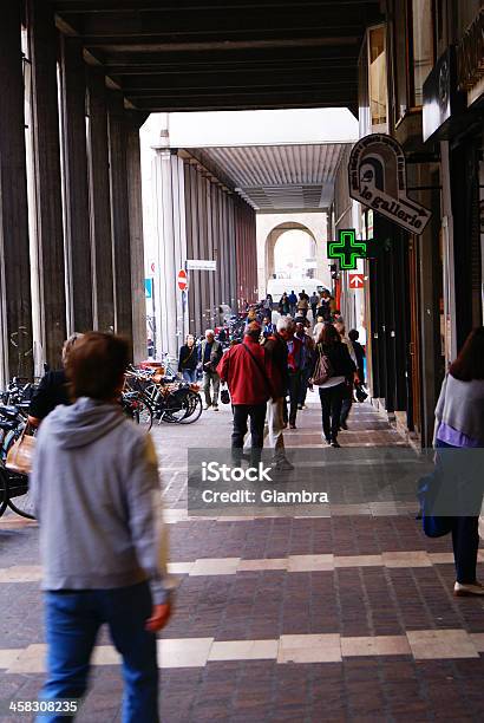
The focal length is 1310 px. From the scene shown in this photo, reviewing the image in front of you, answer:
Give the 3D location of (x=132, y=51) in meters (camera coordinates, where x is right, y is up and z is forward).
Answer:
(-2.39, 6.77, 28.62)

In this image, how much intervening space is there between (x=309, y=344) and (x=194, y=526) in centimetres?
1363

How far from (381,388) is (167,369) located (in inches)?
211

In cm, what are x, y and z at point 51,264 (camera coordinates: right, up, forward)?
(-346, 177, 2380)

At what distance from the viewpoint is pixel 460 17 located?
11.3m

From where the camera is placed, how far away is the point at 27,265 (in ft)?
68.7

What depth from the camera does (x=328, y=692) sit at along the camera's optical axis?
229 inches

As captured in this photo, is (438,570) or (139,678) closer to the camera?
(139,678)

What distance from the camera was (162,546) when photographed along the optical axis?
4113 millimetres

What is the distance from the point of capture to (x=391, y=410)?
70.9ft

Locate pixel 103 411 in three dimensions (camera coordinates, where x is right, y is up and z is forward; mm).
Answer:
(-446, -161, 4211)

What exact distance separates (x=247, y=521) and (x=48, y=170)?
44.9 ft

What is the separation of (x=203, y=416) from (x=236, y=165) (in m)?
30.4

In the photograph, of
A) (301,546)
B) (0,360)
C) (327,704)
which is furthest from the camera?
(0,360)

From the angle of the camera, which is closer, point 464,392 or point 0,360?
point 464,392

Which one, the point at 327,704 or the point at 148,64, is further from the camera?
the point at 148,64

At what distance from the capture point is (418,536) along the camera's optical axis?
32.9ft

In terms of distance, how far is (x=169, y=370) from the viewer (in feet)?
90.9

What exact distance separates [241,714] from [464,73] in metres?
5.85

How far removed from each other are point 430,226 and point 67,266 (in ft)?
40.8

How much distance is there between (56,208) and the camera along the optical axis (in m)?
23.8

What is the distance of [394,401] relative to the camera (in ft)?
67.4

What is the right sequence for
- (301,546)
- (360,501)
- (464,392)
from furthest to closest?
(360,501) → (301,546) → (464,392)
